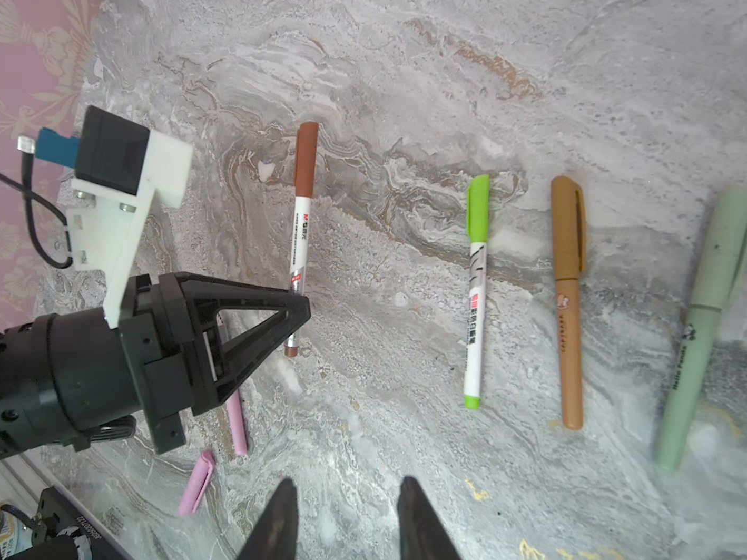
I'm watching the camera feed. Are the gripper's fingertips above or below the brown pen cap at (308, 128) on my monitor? below
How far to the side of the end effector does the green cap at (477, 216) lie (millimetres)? right 86 millimetres
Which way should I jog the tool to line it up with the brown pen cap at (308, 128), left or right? left
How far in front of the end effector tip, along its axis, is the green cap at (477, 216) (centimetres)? roughly 16.8 centimetres
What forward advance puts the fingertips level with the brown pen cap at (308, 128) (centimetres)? roughly 17.8 centimetres
